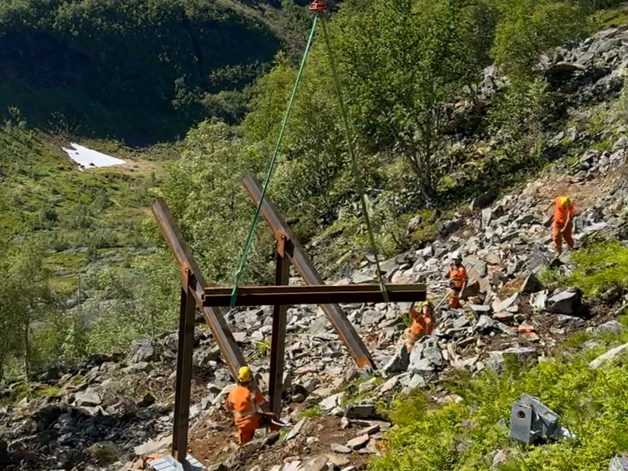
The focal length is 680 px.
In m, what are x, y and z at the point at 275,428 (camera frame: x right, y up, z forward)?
(-0.61, -3.01, 10.68)

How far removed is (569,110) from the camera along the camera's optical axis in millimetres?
32330

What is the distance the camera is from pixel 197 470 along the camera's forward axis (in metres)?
10.4

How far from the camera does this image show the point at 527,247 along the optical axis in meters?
17.9

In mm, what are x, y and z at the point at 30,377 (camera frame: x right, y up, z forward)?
(-13642, -6831, 33098)

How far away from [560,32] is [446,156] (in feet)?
36.3

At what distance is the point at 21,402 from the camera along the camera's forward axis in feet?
88.2

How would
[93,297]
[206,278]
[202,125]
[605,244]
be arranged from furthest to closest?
[93,297], [202,125], [206,278], [605,244]

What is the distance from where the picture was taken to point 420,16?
31227mm

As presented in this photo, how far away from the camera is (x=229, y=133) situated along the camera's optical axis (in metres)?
39.3

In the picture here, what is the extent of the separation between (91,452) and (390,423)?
11.9m

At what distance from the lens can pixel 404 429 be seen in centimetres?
781

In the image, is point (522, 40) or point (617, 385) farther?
point (522, 40)

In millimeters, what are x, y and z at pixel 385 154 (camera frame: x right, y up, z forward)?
(3830, 4310, 36458)

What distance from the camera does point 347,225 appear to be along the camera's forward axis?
32702 millimetres

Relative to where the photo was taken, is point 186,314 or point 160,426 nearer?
point 186,314

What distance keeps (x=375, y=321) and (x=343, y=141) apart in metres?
20.3

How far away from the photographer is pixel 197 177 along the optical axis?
3344 cm

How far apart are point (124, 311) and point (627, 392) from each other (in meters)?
31.5

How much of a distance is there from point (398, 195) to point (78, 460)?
1948cm

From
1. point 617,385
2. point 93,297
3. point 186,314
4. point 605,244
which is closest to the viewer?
point 617,385

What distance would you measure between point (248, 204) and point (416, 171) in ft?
26.2

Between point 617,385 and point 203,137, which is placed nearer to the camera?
point 617,385
